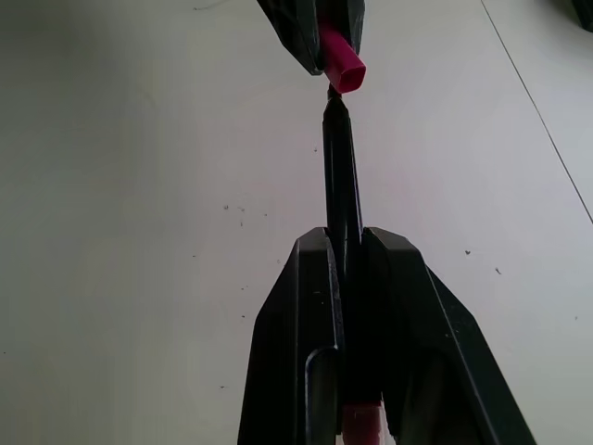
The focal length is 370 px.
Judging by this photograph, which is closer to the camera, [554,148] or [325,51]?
[325,51]

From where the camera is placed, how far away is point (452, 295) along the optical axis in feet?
0.220

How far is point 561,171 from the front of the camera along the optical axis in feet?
0.869

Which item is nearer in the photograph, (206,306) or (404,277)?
(404,277)

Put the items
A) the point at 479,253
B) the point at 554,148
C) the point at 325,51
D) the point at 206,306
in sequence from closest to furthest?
the point at 325,51 < the point at 206,306 < the point at 479,253 < the point at 554,148

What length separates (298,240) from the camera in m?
0.085

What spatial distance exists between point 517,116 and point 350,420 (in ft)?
0.952

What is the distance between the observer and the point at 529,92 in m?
0.301

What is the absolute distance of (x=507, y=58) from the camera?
315 mm

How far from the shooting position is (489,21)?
336mm

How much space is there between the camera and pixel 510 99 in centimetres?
28.6

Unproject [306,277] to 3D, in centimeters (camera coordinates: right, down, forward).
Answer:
(0.3, 1.0, 6.8)

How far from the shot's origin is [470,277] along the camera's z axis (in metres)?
0.192

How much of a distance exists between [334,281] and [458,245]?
0.510 ft

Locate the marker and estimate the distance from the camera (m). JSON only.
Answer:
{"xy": [342, 181], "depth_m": 0.099}

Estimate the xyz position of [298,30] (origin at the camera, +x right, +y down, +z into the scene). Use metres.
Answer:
(0.002, -0.057, 0.109)

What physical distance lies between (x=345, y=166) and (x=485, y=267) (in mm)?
140

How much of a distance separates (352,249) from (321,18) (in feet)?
0.244
